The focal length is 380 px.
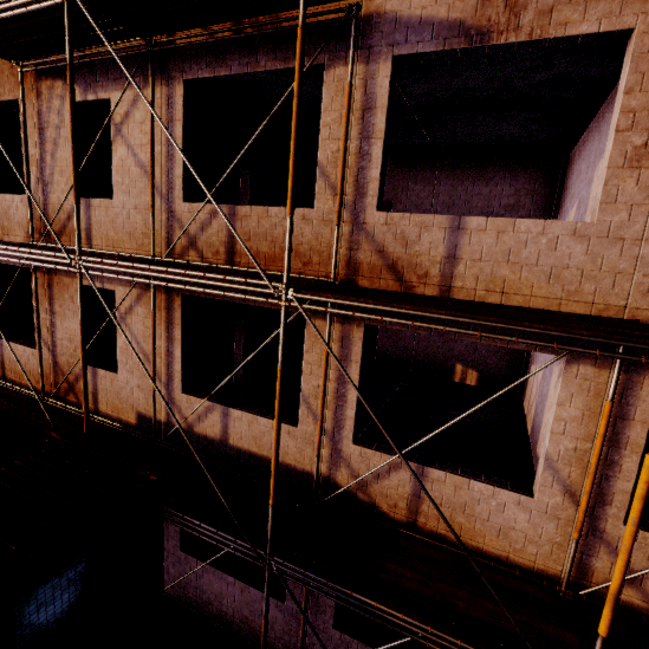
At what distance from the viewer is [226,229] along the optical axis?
7.16m

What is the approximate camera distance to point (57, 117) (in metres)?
8.61

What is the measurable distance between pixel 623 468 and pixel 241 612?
8225 millimetres

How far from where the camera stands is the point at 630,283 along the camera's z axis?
471 cm

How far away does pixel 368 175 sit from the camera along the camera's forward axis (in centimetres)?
589

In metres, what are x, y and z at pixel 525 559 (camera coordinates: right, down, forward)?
(3.09, 3.61, 5.79)

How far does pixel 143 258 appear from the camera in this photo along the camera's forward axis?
7641 mm

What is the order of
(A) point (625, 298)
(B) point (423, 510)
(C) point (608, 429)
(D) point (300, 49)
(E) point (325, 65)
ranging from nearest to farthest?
(D) point (300, 49)
(A) point (625, 298)
(C) point (608, 429)
(E) point (325, 65)
(B) point (423, 510)

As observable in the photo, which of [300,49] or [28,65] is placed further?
[28,65]

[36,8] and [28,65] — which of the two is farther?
[28,65]

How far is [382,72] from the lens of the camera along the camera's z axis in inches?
219

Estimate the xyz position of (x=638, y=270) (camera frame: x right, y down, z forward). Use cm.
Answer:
(394, -68, 465)

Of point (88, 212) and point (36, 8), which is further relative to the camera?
point (88, 212)

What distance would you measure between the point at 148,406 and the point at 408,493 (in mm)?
6072

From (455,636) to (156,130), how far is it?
9.56 metres

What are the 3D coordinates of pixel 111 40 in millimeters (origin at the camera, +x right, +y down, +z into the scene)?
(-3978, -5316, 7110)

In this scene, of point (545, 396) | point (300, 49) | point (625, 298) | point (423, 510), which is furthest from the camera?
point (545, 396)

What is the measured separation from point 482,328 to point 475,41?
12.8 feet

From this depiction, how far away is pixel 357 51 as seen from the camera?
5.66 meters

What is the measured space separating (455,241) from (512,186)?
8.31 meters

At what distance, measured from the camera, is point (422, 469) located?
6.26m

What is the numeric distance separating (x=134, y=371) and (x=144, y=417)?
1112 millimetres

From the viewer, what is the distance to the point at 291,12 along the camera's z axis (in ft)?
19.7
